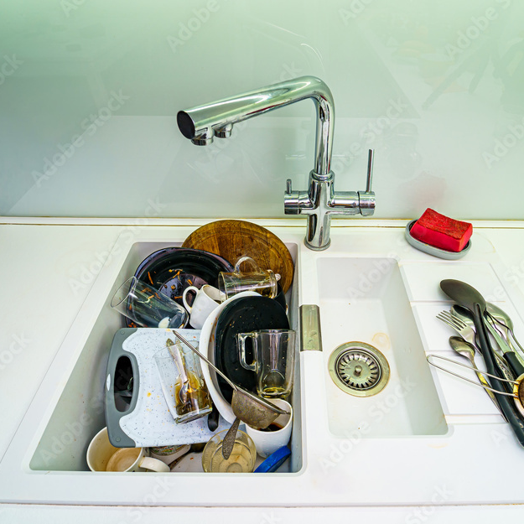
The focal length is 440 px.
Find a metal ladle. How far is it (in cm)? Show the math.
Pixel: (241, 407)
Edge pixels: (176, 331), (260, 428)
Span in pixels = sqrt((260 - 176)^2 + (428 - 331)^2) = 128 px
Physical span ≈ 19.1 cm
Depth = focal length * physical span / span in pixels = 440 * 19.1 / 128 = 65.7 cm
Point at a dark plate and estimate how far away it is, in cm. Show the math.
Pixel: (179, 271)
Edge pixels: (138, 279), (227, 261)
Span in pixels = sqrt((227 - 138)^2 + (279 - 261)^2) = 91 px
Physical span ≈ 17.7 cm
Depth = focal length * physical span / span in pixels = 440 * 17.7 / 91 = 85.6 cm
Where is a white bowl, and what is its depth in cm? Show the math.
Pixel: (209, 353)
Edge pixels: (222, 303), (222, 417)
Span in pixels = 417 - 303 = 114 px
Physical span ≈ 18.0 cm
Depth = focal length * physical span / span in pixels = 440 * 18.0 / 114 = 69.5 cm
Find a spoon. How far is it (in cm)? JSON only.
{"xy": [477, 313], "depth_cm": 74.7}
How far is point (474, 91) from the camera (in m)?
0.850
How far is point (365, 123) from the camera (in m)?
0.877
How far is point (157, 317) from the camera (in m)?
0.819
